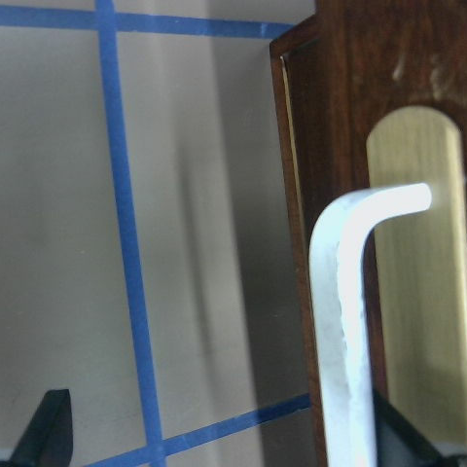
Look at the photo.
Question: Right or left: which way to slide the gripper toward the brass-coloured plate near (x=413, y=145)?
Answer: Compared with the jaws, the brass-coloured plate near (x=413, y=145) is off to the right.

